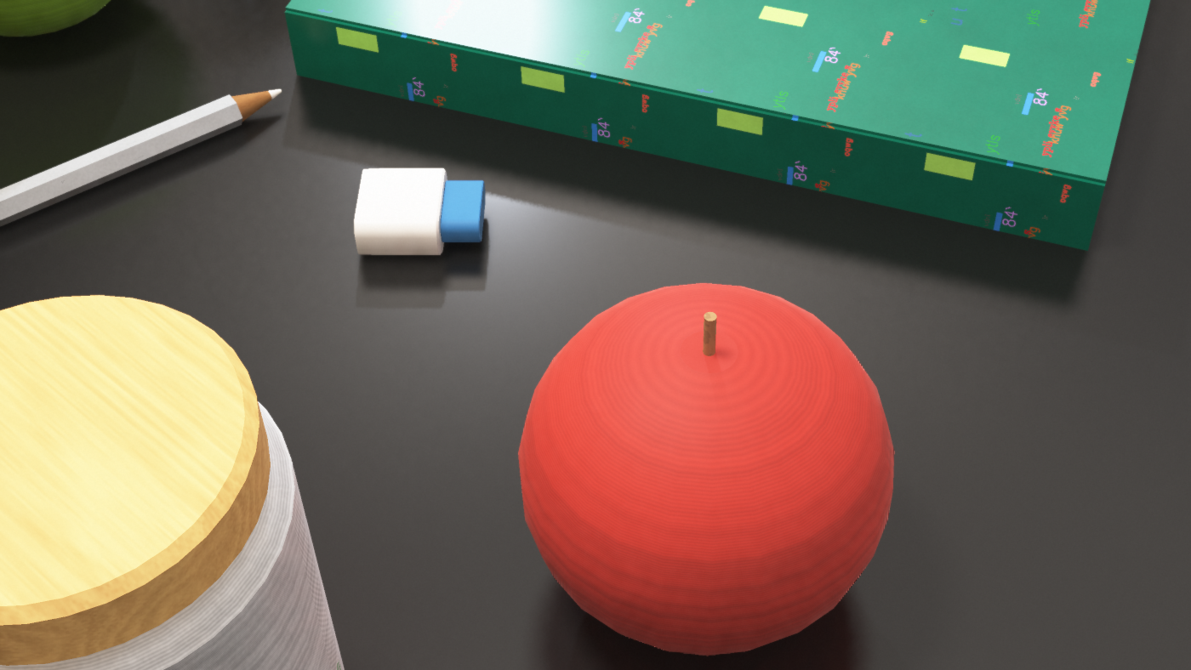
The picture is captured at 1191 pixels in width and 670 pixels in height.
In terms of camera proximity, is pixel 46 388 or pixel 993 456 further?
pixel 993 456

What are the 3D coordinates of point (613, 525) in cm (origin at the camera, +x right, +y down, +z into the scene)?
(0.4, 3.7, 33.2)

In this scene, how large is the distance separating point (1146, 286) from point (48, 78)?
0.328 m

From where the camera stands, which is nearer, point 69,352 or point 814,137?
point 69,352

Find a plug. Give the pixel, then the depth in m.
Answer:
(416, 212), 0.457 m

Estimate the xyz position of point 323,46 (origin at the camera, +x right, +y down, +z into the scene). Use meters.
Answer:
(-0.081, -0.086, 0.506)

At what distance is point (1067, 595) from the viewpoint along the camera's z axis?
0.384 m

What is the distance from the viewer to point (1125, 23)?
486 mm

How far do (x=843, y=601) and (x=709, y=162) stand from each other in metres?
0.150

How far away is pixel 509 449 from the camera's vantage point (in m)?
0.417

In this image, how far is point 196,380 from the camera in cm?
28.2

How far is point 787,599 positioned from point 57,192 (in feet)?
0.829

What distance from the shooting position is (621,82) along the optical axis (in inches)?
18.71

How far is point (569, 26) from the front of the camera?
492 mm

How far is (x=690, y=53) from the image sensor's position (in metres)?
0.482

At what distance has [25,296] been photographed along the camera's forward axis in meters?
0.458

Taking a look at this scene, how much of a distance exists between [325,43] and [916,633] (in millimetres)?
250

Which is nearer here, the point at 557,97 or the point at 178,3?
the point at 557,97
